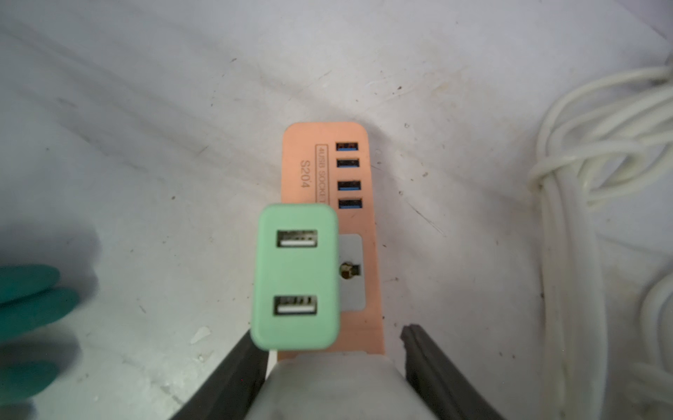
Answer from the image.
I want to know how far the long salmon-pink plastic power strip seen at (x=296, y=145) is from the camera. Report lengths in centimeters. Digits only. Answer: 12.8
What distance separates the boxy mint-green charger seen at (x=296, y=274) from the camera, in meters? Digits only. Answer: 0.070
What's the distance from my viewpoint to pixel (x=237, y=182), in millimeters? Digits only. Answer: 155
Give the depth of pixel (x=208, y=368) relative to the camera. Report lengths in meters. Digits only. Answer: 0.128
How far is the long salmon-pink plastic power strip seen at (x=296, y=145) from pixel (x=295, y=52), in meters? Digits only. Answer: 0.098
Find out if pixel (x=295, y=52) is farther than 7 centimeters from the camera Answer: Yes.
